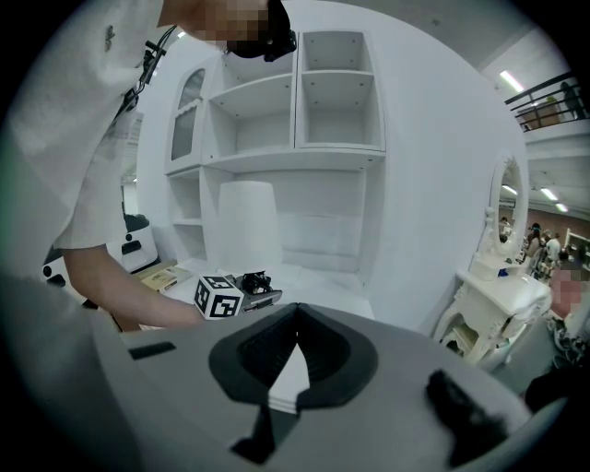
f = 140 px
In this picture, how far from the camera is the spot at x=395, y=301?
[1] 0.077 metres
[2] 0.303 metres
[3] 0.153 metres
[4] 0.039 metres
2
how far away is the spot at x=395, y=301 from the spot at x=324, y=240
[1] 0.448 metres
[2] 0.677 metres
1
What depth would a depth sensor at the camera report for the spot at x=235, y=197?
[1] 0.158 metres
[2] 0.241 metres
2
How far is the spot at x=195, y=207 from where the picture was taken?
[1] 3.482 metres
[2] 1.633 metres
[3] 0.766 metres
3
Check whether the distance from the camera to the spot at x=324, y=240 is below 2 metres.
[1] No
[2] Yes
2
